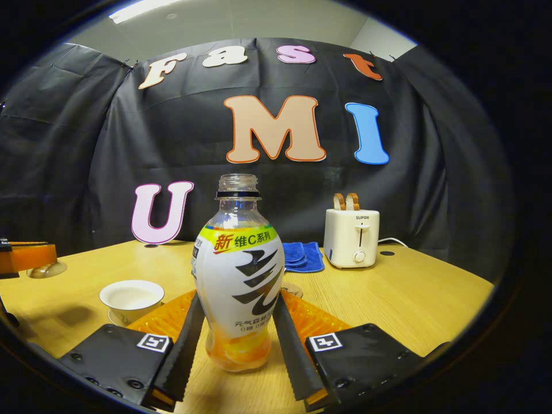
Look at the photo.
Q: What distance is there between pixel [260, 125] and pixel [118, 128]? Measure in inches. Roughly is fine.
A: Around 31 inches.
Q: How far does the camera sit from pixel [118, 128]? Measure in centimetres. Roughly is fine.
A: Close to 62 centimetres.
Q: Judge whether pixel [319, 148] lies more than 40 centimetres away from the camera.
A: yes
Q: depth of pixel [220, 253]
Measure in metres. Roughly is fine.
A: It's about 0.09 metres away.
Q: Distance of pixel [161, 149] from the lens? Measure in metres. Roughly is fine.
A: 0.69 metres, roughly.
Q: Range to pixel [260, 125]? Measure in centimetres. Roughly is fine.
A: The camera is 65 centimetres from pixel [260, 125].
